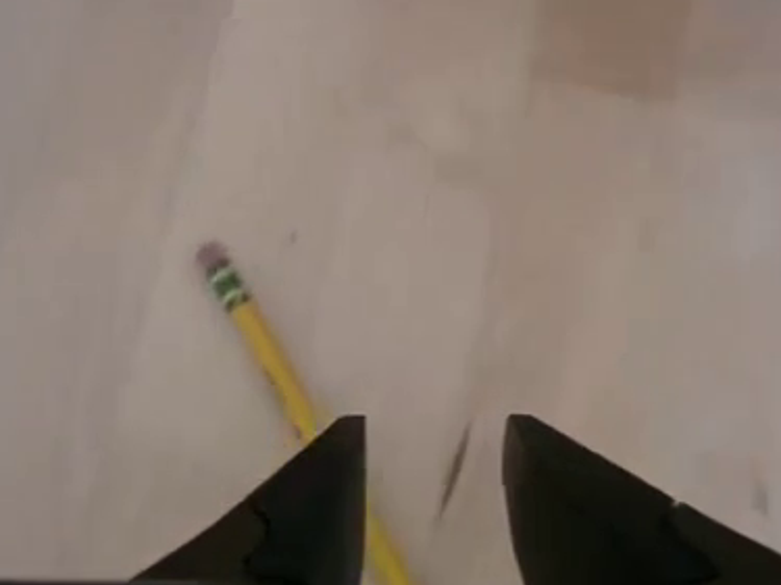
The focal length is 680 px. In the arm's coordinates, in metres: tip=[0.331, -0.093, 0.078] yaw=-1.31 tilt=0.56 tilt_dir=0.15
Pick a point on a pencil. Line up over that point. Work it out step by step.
Pencil: at (290, 388)
Where the gripper would land: (374, 460)
Error right in the picture ~ -0.024 m
Error up in the picture ~ 0.019 m
Picture right, in the arm's axes = (cos(yaw), sin(yaw)) = (cos(-1.31), sin(-1.31)) = (0.258, -0.966)
Picture up, in the arm's axes = (-sin(yaw), cos(yaw)) = (0.966, 0.258)
Move = error right * picture right + error up * picture up = -0.024 * (0.258, -0.966) + 0.019 * (0.966, 0.258) = (0.012, 0.028) m
New position = tip + move = (0.331, -0.093) + (0.012, 0.028) = (0.343, -0.065) m
Length of the move = sqrt(0.012**2 + 0.028**2) = 0.030 m
Lined up before the move (within 0.02 m)? 0.030 >= 0.02, so no
